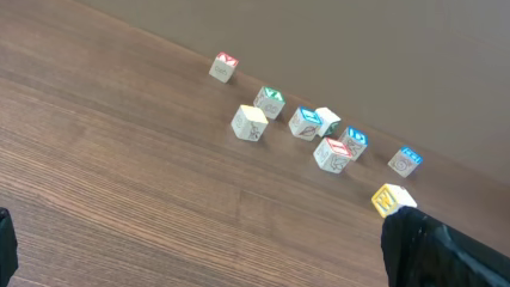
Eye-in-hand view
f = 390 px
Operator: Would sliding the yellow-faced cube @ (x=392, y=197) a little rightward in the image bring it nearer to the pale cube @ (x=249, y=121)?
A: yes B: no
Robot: B: no
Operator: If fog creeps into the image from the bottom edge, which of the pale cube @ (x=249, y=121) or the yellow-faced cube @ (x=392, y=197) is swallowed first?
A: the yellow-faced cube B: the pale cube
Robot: A: the yellow-faced cube
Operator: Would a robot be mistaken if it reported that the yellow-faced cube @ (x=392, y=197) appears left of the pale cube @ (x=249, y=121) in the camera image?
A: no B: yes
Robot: B: yes
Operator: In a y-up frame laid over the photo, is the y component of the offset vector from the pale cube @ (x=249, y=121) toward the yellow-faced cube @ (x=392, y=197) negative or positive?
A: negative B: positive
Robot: A: negative
